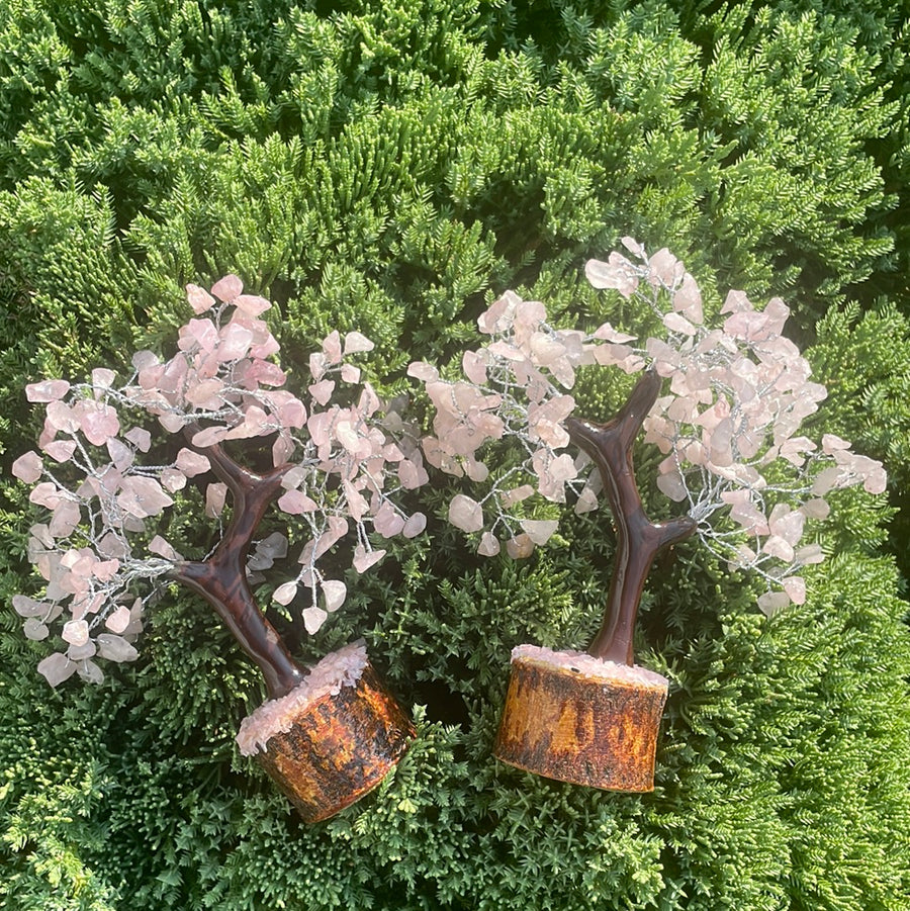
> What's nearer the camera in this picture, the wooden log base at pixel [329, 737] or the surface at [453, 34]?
the wooden log base at pixel [329, 737]
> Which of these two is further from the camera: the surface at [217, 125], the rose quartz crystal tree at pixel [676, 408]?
the surface at [217, 125]
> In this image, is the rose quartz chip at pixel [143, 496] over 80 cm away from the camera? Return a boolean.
false
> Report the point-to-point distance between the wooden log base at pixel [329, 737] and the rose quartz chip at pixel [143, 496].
around 10.9 cm
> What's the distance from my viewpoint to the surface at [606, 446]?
around 47.1 cm
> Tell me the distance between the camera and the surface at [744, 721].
around 50.4 cm
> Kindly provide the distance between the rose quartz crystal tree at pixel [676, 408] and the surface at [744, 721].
around 13.7 cm
